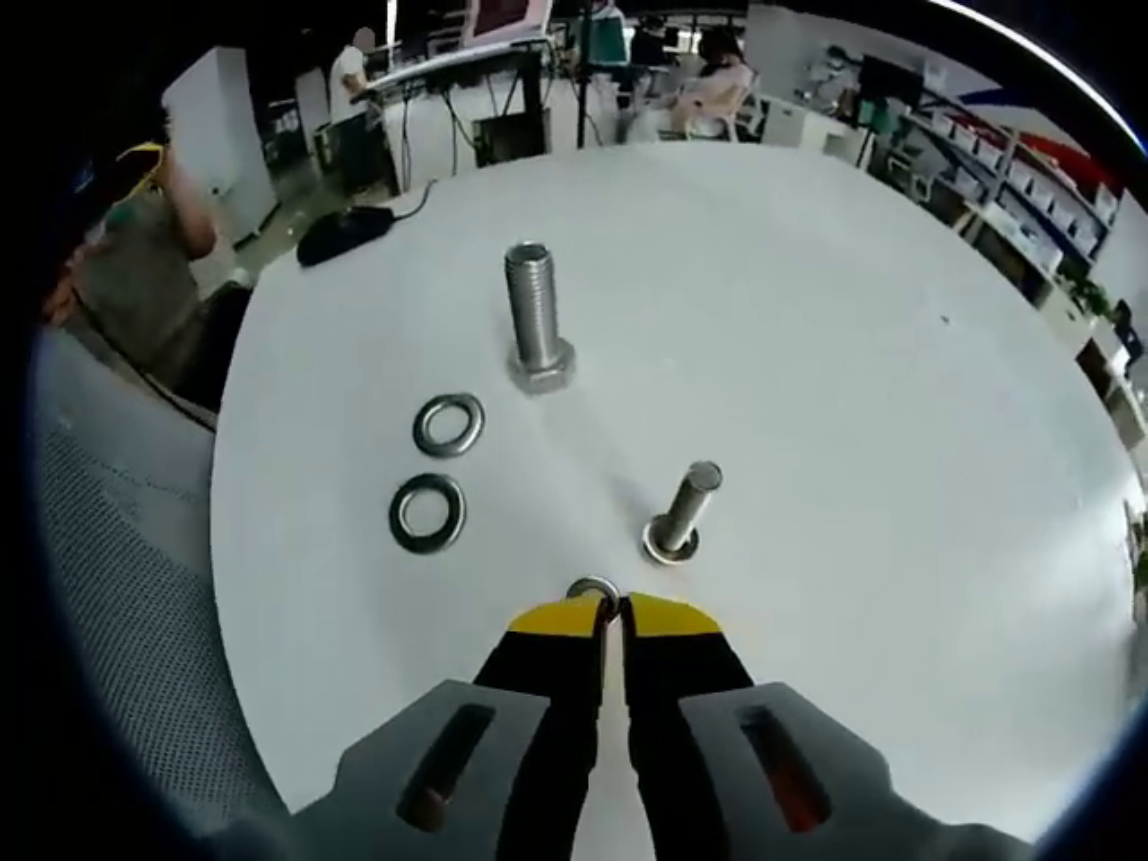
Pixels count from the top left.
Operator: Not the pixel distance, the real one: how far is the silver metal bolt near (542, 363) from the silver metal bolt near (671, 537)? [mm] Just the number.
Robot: 97
